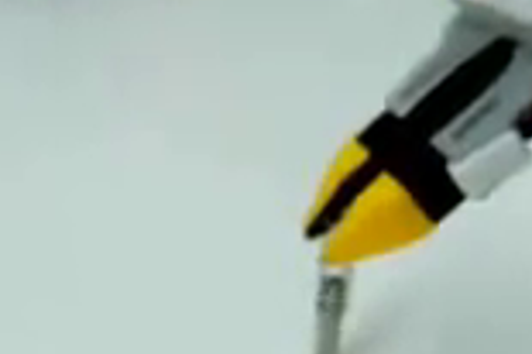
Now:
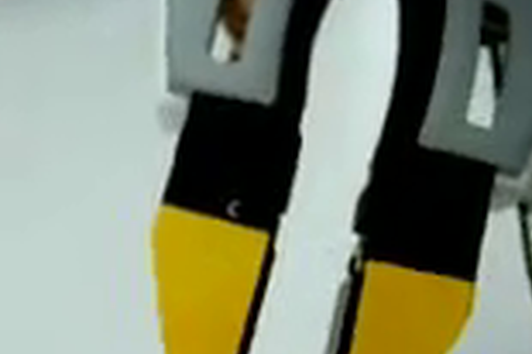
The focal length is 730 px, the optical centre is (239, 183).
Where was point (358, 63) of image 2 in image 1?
out of view
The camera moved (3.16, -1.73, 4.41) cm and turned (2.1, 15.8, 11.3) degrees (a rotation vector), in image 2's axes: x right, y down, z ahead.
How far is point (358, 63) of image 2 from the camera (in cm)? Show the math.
In image 1: out of view, so can't triangulate
Depth ≈ 88.3 cm
